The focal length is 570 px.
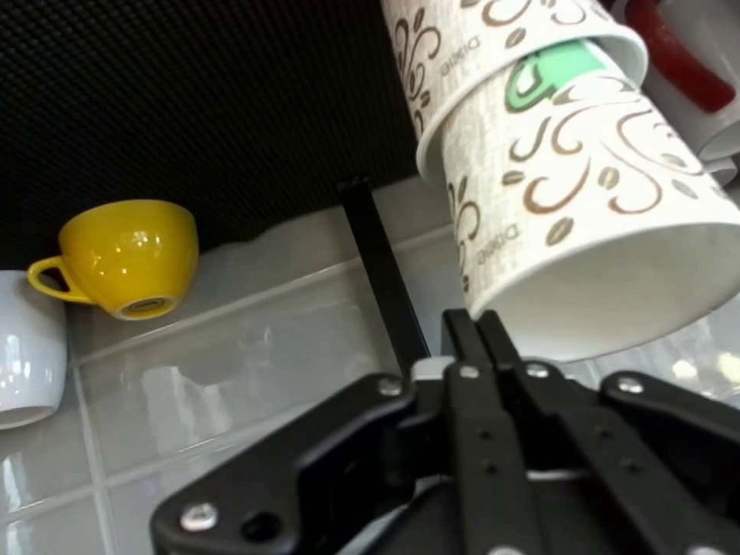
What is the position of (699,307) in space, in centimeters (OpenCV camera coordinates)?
(10.3, 0.9, 17.7)

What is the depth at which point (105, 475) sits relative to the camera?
0.453 meters

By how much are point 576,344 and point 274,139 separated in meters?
0.248

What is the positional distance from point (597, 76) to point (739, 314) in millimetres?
379

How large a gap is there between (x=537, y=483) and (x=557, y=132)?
0.327 feet

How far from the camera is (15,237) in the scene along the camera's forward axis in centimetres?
37.7

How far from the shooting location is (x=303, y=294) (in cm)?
47.1

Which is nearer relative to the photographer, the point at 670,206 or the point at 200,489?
the point at 200,489

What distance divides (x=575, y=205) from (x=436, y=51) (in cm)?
8.4

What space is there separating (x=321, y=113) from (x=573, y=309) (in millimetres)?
226

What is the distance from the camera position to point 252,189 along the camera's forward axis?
0.418 metres

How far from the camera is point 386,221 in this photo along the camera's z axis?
1.570 ft

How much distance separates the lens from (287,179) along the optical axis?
1.390 ft

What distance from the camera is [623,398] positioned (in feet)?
0.378

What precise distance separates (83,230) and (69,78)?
0.437 feet

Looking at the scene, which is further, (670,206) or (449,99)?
(449,99)

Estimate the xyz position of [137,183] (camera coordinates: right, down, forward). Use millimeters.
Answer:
(-150, -60, 365)

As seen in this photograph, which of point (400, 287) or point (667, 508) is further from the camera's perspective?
point (400, 287)

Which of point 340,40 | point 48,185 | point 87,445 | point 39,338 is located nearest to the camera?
point 340,40

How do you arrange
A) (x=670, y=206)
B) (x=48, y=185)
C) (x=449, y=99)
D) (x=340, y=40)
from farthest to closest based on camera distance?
1. (x=48, y=185)
2. (x=340, y=40)
3. (x=449, y=99)
4. (x=670, y=206)

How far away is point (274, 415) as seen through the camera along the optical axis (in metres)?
0.450

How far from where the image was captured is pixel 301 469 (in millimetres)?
95

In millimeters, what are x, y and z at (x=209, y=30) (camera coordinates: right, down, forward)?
(-76, -117, 269)
